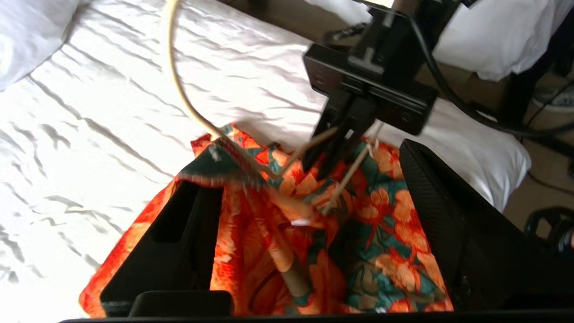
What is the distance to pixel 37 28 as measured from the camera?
0.684 m

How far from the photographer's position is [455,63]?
100.9 cm

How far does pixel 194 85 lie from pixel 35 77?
398 mm

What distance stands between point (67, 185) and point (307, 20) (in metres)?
1.091

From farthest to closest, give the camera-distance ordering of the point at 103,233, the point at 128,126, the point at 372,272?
the point at 128,126
the point at 103,233
the point at 372,272

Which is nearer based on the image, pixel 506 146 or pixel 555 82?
pixel 506 146

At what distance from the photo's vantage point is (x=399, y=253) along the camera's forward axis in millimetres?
435

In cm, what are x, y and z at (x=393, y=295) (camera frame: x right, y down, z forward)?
(15.0, 17.8, 40.6)

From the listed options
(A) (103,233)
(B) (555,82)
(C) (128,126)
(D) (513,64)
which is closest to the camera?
(A) (103,233)

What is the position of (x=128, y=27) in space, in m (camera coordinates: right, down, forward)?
(-0.407, -0.365, 0.748)

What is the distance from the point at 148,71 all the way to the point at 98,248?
40.2 cm

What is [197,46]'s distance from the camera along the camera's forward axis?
2.275 feet

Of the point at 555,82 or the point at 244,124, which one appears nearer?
the point at 244,124

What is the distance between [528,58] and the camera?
2.986ft

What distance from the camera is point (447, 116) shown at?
0.550 metres

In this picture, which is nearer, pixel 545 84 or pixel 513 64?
pixel 513 64

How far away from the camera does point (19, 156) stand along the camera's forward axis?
58.8 centimetres

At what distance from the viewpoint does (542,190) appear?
1.061m

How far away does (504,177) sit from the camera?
516 millimetres

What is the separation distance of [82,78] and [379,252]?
29.12 inches

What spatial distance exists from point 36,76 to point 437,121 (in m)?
0.894

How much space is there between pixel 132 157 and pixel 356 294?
1.542 feet

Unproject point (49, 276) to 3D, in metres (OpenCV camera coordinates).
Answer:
(-0.386, 0.176, 0.474)
